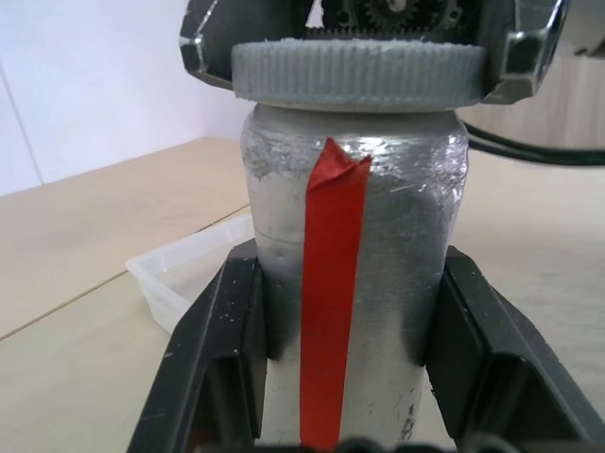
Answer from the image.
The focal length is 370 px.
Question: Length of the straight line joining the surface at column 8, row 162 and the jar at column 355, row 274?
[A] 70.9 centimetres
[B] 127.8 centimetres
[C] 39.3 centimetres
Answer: [A] 70.9 centimetres

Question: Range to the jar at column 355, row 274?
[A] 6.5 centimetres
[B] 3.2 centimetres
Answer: [A] 6.5 centimetres

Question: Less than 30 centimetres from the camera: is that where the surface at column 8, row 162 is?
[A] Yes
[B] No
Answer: [B] No

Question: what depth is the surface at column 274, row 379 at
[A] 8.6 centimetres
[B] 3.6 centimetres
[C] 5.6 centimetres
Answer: [A] 8.6 centimetres

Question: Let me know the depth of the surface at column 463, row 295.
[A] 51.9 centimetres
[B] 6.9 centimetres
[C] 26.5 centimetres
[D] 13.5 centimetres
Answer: [B] 6.9 centimetres

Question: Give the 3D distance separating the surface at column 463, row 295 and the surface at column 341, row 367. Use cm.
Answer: 2.7 centimetres

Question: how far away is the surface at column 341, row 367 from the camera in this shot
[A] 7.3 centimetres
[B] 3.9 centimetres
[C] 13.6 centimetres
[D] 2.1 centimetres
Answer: [A] 7.3 centimetres

